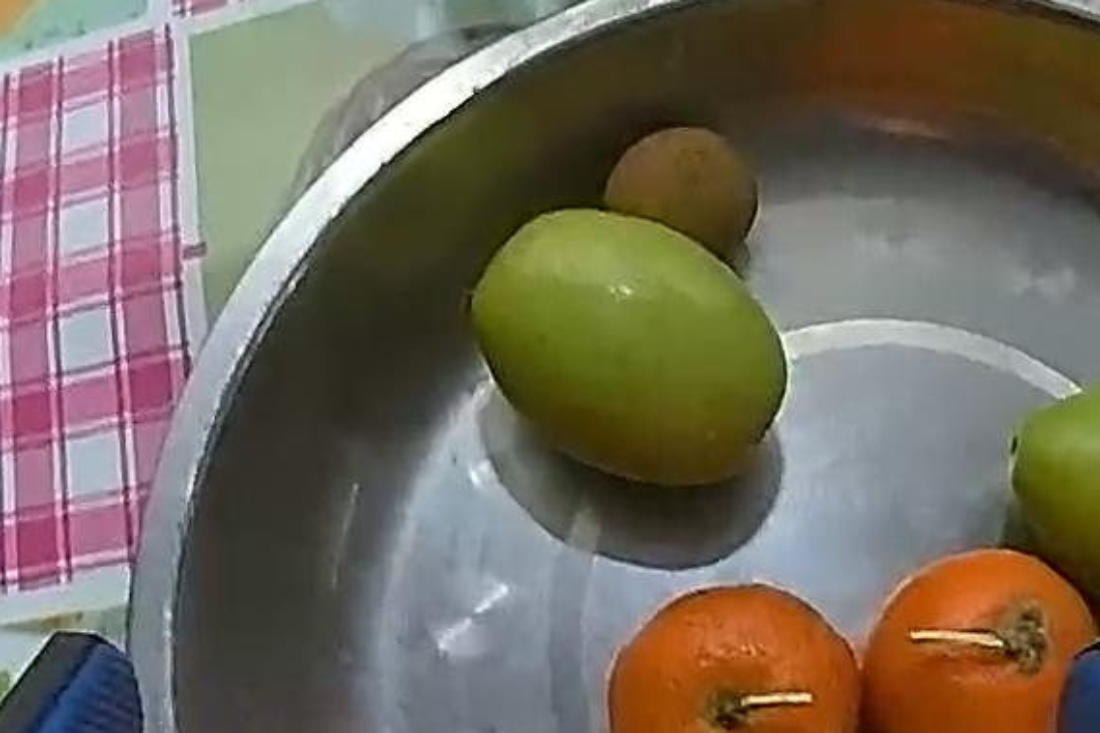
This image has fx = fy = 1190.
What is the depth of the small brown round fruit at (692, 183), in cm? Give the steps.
True span ≈ 2.5 cm
Edge pixels: (623, 154), (756, 211)
Apparent span = √((756 - 623)² + (211 - 154)²) = 145 px
Depth = focal length · true span / apparent span = 1190 · 2.5 / 145 = 20.5 cm
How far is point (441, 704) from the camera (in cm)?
18.8
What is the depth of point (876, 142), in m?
0.220
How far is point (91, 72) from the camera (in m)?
0.250
